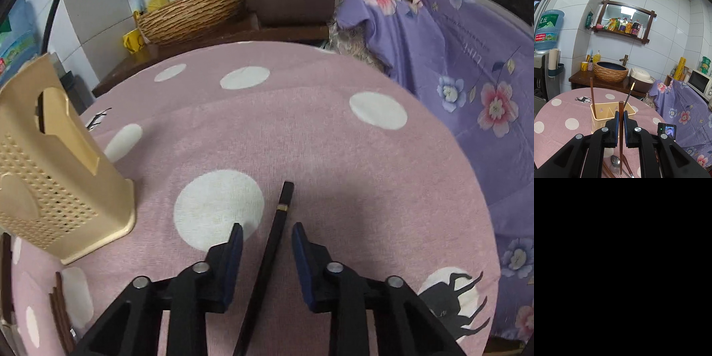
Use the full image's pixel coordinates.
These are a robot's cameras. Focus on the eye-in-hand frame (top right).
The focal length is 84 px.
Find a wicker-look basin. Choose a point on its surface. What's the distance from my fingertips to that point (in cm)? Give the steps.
Where the fingertips would meet: pixel (621, 113), depth ≈ 13.1 cm
Wicker-look basin: pixel (611, 72), depth ≈ 72.8 cm
Ahead = object depth − fingertip depth = 72.8 − 13.1 = 59.7 cm
Right of the fingertips ≈ -9.1 cm
Down from the fingertips ≈ -21.0 cm
Distance = √(ahead² + right² + down²) = √(59.7² + (-9.1)² + (-21.0)²) = 63.9 cm
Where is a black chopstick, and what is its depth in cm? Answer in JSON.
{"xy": [628, 95], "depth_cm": 32.3}
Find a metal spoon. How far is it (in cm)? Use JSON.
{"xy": [615, 161], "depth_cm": 21.7}
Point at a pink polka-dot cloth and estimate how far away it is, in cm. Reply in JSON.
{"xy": [557, 116], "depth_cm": 31.2}
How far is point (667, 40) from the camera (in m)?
0.951
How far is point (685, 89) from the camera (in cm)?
80.0
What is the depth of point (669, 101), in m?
0.849
